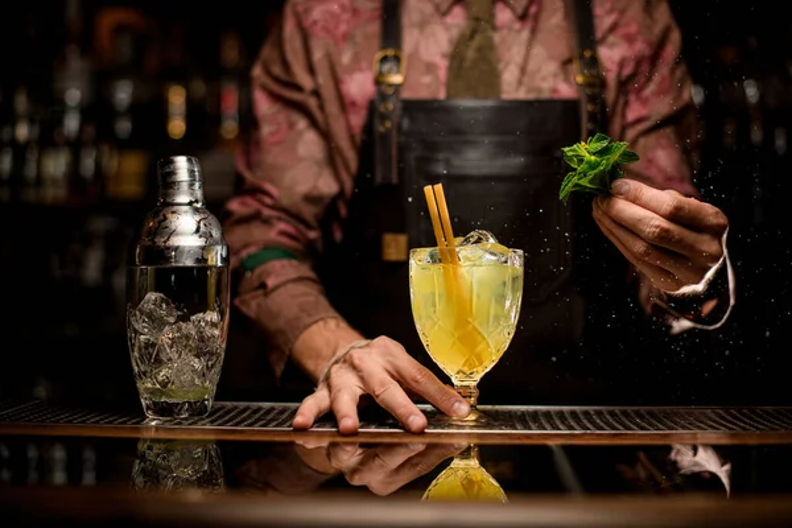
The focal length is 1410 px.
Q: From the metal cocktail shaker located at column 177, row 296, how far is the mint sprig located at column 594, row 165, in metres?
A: 0.38 metres
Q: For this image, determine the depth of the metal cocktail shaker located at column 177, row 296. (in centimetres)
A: 125 centimetres
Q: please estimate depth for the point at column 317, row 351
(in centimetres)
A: 150 centimetres
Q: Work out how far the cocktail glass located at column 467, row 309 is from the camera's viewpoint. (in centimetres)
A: 127 centimetres
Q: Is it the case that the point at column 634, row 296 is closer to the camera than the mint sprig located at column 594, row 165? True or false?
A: false
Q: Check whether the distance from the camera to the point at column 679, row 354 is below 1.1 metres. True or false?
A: false
